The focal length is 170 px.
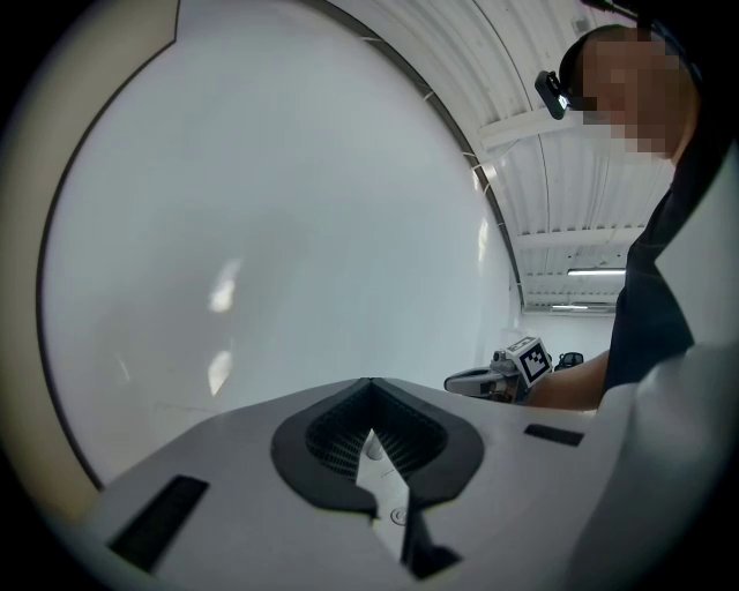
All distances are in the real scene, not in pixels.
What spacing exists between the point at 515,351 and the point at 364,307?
14.57 inches

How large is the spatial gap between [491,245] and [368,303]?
1817 millimetres

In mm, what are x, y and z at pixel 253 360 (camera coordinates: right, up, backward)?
(-232, -131, -295)

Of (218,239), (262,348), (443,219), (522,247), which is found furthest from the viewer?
(522,247)

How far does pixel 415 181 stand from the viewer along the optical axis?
0.67 meters

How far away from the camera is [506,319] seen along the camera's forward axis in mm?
2367

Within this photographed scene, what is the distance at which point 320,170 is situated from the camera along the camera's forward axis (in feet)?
1.26

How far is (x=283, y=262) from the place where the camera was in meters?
0.34

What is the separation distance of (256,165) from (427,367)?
89.0 centimetres

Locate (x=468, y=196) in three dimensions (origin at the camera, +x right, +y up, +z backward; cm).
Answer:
(77.7, 78.4, -116.9)

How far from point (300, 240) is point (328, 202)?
132 millimetres

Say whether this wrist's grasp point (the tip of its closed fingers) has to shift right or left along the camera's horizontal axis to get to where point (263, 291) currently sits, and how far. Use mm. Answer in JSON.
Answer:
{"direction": "left", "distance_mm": 220}

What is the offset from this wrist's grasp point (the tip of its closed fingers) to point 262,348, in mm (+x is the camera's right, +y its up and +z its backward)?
(-224, -53, -199)

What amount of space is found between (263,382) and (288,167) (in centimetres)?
48.2

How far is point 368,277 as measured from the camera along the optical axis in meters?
0.49

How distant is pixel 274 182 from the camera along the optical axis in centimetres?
31.5

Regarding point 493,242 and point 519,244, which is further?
point 519,244

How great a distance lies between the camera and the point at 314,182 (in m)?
0.38

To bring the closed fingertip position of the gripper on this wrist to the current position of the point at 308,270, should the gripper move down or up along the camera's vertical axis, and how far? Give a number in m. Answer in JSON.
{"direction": "up", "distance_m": 0.109}

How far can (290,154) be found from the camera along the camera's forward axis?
1.083 ft

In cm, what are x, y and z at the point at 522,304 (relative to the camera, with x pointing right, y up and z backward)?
(556.3, -33.1, -517.5)

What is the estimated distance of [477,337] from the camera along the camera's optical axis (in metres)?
1.21

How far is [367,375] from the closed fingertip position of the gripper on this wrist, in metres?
0.42

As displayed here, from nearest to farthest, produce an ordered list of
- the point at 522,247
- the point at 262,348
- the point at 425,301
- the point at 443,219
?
the point at 262,348 < the point at 425,301 < the point at 443,219 < the point at 522,247

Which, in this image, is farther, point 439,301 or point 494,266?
point 494,266

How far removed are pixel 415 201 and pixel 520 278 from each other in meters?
4.38
